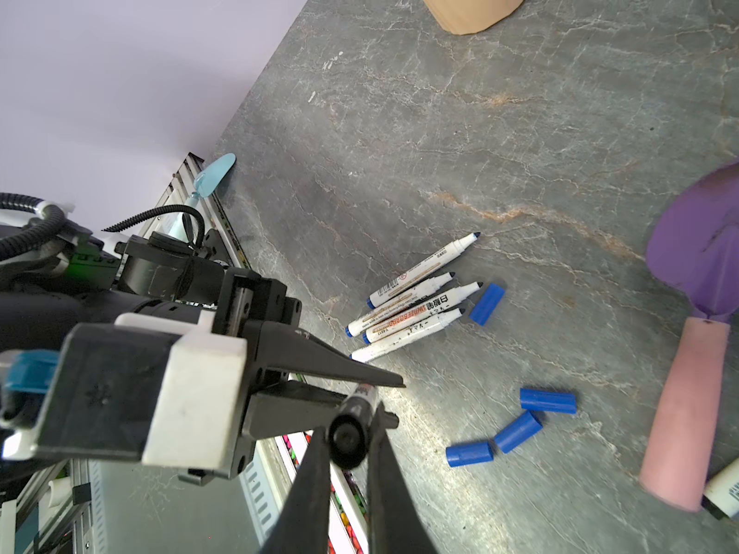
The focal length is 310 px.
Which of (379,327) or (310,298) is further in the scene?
(310,298)

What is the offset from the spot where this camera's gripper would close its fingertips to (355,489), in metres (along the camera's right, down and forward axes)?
(-0.007, 0.150, 0.219)

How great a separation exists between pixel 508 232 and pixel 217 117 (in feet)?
1.91

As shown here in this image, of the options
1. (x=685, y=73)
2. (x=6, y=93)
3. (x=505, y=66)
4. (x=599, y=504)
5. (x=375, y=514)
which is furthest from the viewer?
(x=6, y=93)

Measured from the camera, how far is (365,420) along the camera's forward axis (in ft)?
0.29

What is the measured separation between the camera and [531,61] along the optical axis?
0.992ft

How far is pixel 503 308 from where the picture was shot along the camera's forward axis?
0.28 m

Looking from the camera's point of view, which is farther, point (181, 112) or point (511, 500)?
point (181, 112)

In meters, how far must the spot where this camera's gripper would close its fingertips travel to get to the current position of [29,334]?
0.14

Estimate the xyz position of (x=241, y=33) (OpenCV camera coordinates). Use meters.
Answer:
(-0.224, -0.398, 0.512)

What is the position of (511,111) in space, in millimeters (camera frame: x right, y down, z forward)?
(133, -148, 303)

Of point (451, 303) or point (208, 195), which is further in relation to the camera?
point (208, 195)

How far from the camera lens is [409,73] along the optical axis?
0.37 m

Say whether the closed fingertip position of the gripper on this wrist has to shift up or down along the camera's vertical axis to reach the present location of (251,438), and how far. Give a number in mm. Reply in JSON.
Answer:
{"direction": "down", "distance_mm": 26}

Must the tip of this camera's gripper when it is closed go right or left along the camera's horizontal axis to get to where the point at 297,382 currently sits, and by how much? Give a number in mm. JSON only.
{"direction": "left", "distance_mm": 33}

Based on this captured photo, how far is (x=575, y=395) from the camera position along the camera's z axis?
0.24m

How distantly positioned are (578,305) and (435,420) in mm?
144

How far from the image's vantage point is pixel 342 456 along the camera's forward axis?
0.273 ft

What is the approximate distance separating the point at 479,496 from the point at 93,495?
67.7 centimetres

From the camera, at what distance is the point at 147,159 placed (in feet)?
1.88

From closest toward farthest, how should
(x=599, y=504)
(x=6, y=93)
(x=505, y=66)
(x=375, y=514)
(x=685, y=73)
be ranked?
(x=375, y=514)
(x=599, y=504)
(x=685, y=73)
(x=505, y=66)
(x=6, y=93)

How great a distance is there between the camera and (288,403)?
0.15 m

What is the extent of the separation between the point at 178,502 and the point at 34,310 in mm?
425

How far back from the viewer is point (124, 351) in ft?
0.26

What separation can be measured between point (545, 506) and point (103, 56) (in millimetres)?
749

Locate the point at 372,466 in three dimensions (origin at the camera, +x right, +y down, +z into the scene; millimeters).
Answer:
(0, 42, 76)

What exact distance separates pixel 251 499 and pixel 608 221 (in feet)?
1.46
